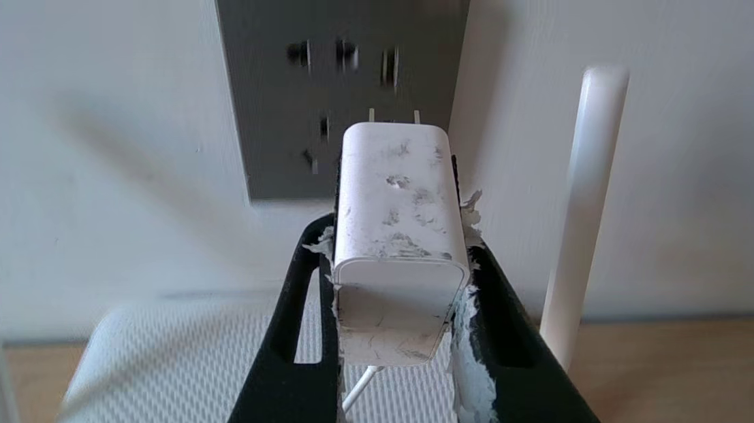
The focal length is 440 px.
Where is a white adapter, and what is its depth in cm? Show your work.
Location: (400, 271)
Opposite edges: (335, 244), (464, 244)
Span in pixels = 464 - 335 = 129 px
True span: about 2.7 cm
Depth = focal length * true span / span in pixels = 440 * 2.7 / 129 = 9.2 cm
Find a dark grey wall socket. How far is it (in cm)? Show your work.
Location: (331, 60)
Opposite edges: (233, 100), (452, 100)
Span in pixels = 452 - 233 = 219 px
True span: about 8.7 cm
Depth = focal length * true span / span in pixels = 440 * 8.7 / 219 = 17.5 cm
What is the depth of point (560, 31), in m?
0.17
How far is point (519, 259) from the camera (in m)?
0.24
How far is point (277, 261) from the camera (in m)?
0.24
